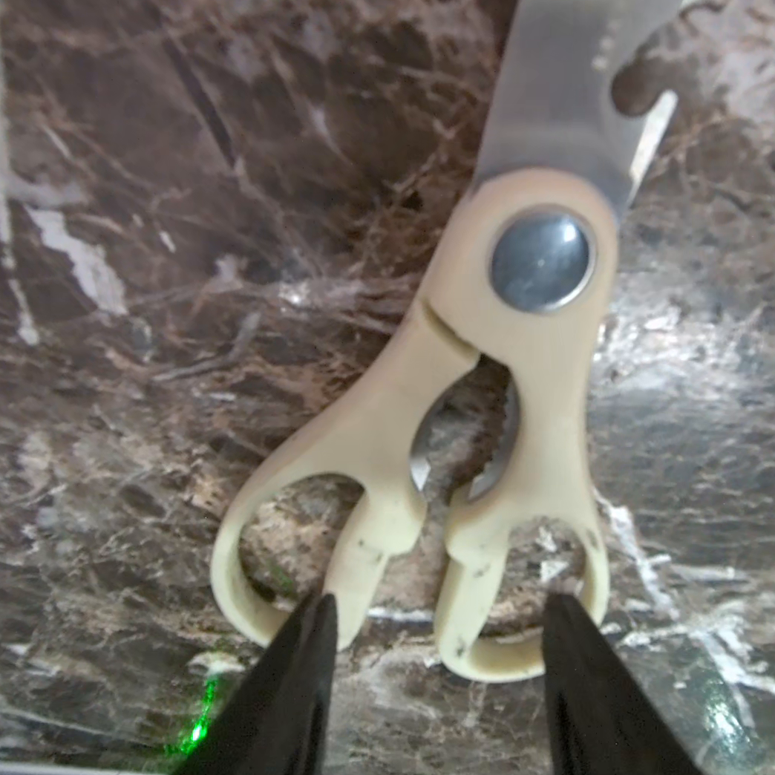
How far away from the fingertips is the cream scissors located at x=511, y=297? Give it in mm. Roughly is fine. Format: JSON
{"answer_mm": 61}

